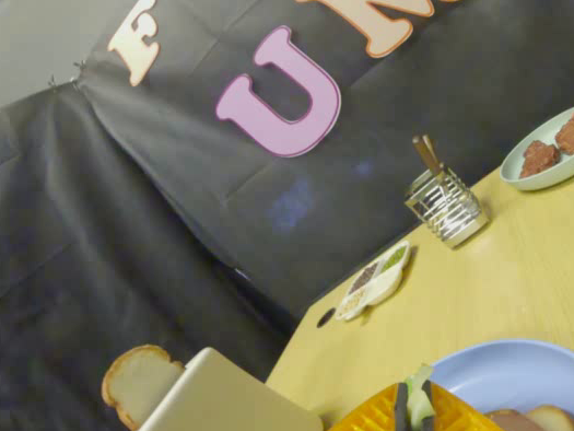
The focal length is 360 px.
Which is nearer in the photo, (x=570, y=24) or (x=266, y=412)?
(x=266, y=412)

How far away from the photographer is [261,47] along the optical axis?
85.6 centimetres

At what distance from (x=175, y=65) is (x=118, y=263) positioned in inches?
26.33

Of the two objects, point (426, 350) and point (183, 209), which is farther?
point (183, 209)

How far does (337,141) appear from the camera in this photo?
2.785 ft

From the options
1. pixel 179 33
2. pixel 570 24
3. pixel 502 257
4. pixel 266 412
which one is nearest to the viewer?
pixel 266 412

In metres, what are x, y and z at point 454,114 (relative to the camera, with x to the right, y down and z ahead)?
(0.346, -0.265, 0.698)

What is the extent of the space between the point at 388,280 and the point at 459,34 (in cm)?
61.3

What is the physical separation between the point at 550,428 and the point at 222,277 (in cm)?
100.0

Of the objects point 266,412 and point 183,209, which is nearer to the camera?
point 266,412

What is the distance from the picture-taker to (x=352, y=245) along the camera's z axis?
3.037 feet

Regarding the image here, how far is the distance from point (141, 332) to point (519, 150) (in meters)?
0.948

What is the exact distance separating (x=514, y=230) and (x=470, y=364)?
0.233 meters

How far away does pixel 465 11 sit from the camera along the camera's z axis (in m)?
0.597

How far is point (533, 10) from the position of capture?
521 millimetres

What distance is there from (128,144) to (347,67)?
816 millimetres

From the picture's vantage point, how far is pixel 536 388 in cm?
14.9

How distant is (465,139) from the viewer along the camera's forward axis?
706mm

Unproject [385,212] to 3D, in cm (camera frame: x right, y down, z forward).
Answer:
(23.9, -0.9, 85.6)

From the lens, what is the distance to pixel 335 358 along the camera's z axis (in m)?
0.484

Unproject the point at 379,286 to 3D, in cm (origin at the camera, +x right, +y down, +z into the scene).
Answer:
(14.4, 12.8, 54.5)

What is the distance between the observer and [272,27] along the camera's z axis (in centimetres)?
82.2

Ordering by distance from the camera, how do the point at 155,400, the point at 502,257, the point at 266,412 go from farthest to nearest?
the point at 502,257
the point at 266,412
the point at 155,400
